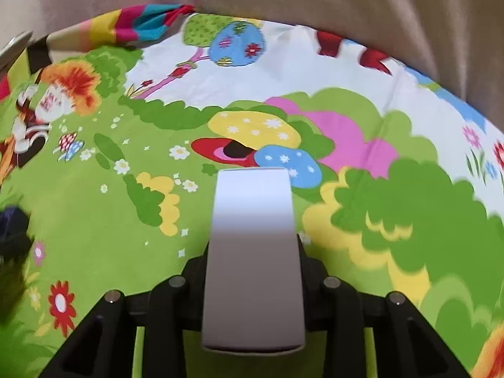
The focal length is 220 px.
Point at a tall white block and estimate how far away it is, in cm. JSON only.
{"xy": [255, 247], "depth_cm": 8.6}
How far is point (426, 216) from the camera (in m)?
0.133
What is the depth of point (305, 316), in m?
0.068
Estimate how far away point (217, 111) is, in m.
0.220
